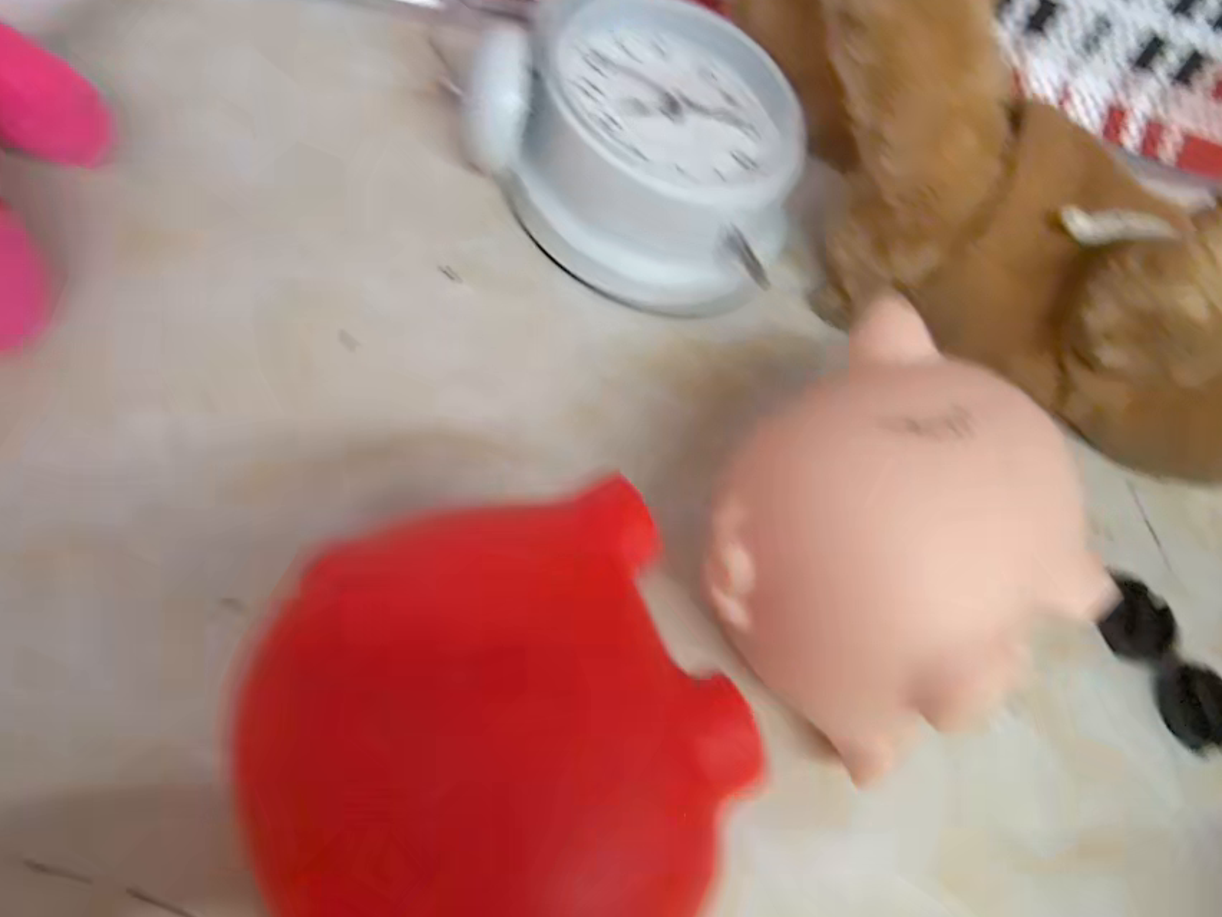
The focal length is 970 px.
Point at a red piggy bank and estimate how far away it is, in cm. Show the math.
Pixel: (486, 765)
Edges: (237, 793), (760, 777)
Apparent size = √((760 − 237)² + (793 − 777)²) = 523 px
Actual size ≈ 10.5 cm
Distance = focal length × actual size / apparent size = 970 × 10.5 / 523 = 19.5 cm
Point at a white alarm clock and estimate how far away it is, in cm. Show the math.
Pixel: (630, 114)
Edges: (466, 72), (785, 205)
Apparent size = √((785 − 466)² + (205 − 72)²) = 346 px
Actual size ≈ 12.3 cm
Distance = focal length × actual size / apparent size = 970 × 12.3 / 346 = 34.5 cm
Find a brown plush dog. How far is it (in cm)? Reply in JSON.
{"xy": [1175, 329], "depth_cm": 31.1}
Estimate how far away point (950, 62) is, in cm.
32.3
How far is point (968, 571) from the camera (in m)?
0.254
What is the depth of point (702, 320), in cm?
39.1
